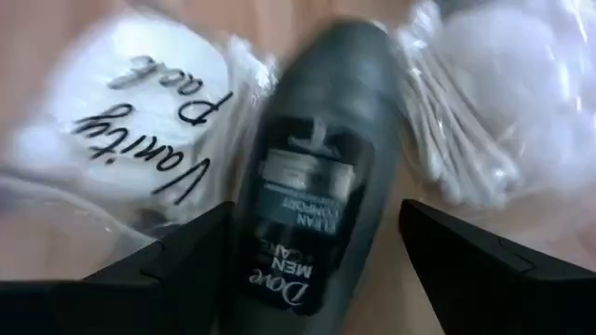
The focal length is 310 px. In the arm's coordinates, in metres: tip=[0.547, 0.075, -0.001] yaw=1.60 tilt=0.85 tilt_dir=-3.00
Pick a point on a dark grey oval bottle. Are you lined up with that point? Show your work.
Dark grey oval bottle: at (312, 140)
Spot straight below the gripper: (325, 217)
Error right in the image ≈ -0.002 m
Error up in the image ≈ 0.010 m
Image right, in the arm's axes = (cos(yaw), sin(yaw)) = (cos(1.60), sin(1.60)) = (-0.029, 1.000)
Image up, in the arm's axes = (-sin(yaw), cos(yaw)) = (-1.000, -0.029)
Move = error right × image right + error up × image up = -0.002 × (-0.029, 1.000) + 0.010 × (-1.000, -0.029) = (-0.010, -0.002) m
Goal = tip + move = (0.547, 0.075) + (-0.010, -0.002) = (0.537, 0.073) m
Distance to move = √((-0.010)² + (-0.002)²) = 0.010 m
Lined up (within 0.02 m)? 0.010 < 0.02, so yes
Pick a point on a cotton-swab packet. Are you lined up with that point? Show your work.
Cotton-swab packet: at (494, 112)
Spot straight below the gripper: (325, 217)
Error right in the image ≈ 0.066 m
Error up in the image ≈ 0.038 m
Image right, in the arm's axes = (cos(yaw), sin(yaw)) = (cos(1.60), sin(1.60)) = (-0.029, 1.000)
Image up, in the arm's axes = (-sin(yaw), cos(yaw)) = (-1.000, -0.029)
Move = error right × image right + error up × image up = 0.066 × (-0.029, 1.000) + 0.038 × (-1.000, -0.029) = (-0.040, 0.065) m
Goal = tip + move = (0.547, 0.075) + (-0.040, 0.065) = (0.507, 0.140) m
Distance to move = √((-0.040)² + 0.065²) = 0.076 m
Lined up (within 0.02 m)? 0.076 ≥ 0.02, so no
